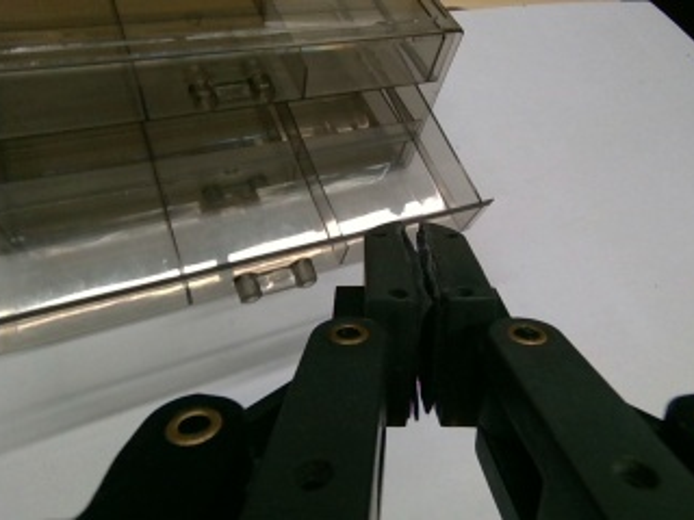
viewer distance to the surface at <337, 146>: 296 millimeters
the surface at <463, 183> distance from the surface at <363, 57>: 79 millimeters
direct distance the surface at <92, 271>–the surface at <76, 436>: 80 millimeters
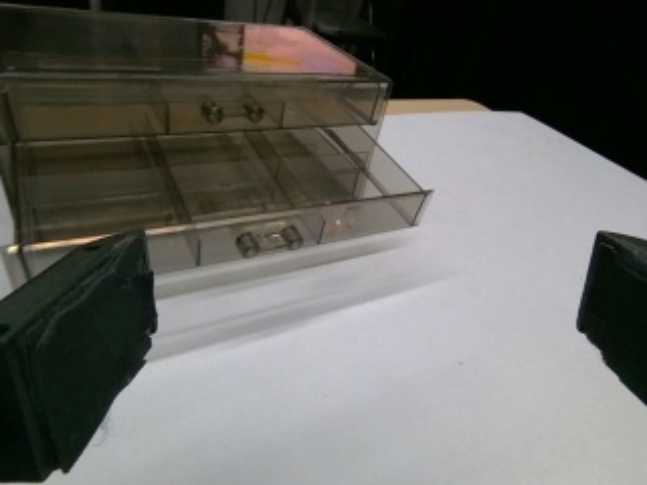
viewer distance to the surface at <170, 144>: 292 millimeters
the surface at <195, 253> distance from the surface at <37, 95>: 106 millimeters
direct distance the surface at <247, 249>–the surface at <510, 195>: 306 millimeters
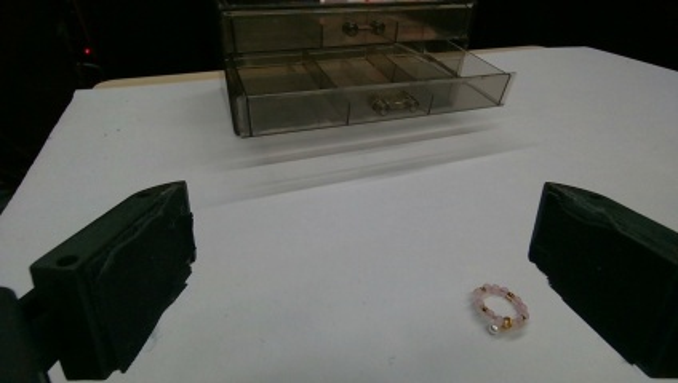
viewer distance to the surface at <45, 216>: 221 millimeters
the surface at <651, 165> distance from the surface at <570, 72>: 252 millimeters
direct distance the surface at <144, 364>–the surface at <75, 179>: 174 millimeters
